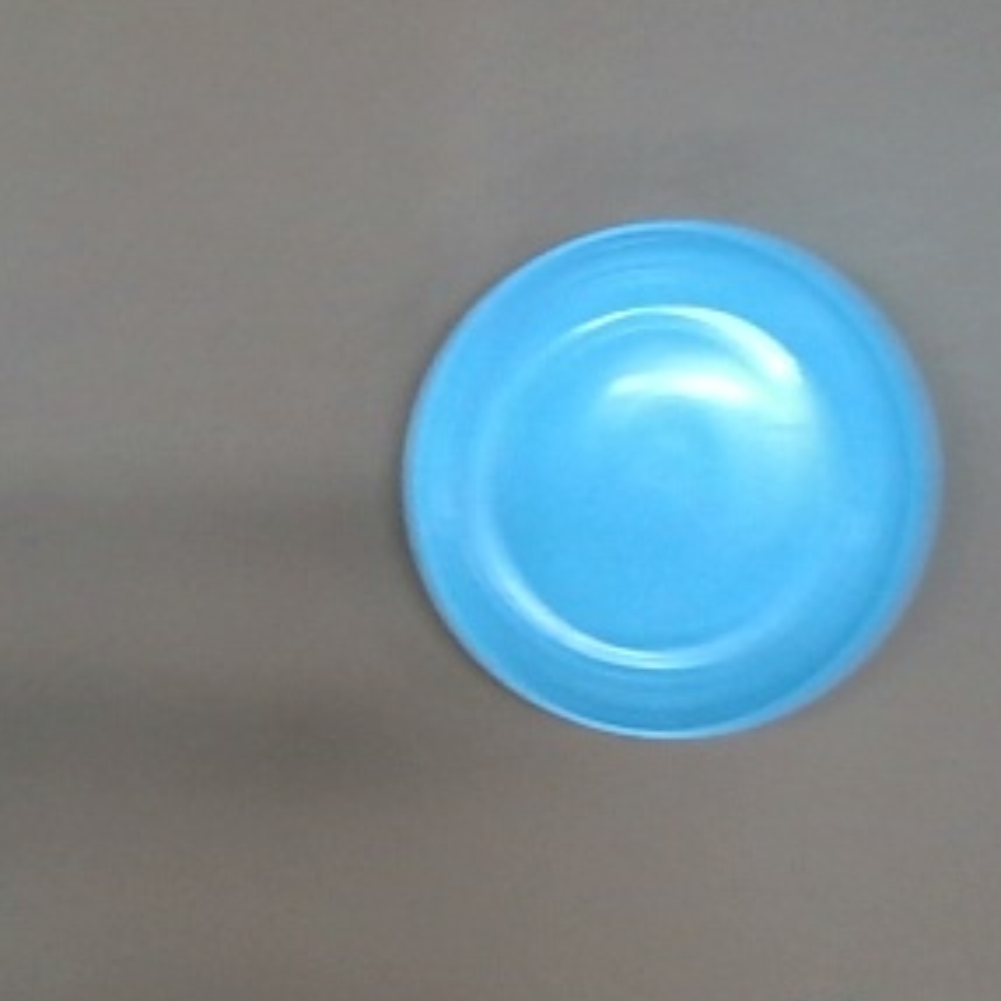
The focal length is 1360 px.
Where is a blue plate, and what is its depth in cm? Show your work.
Position in the image: (673, 467)
Endpoints: (404, 479), (939, 479)
Apparent size = 939 - 404 = 535 px
Actual size ≈ 20.3 cm
Depth = focal length · actual size / apparent size = 1360 · 20.3 / 535 = 51.6 cm
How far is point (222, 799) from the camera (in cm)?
56.8
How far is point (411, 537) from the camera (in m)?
0.540
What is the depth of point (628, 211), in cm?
52.8
